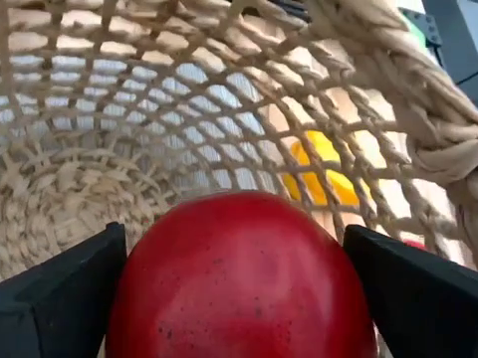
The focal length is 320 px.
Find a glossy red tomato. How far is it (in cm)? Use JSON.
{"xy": [239, 289], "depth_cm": 7.5}
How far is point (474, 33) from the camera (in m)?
2.16
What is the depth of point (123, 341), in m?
0.08
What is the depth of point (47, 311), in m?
0.06
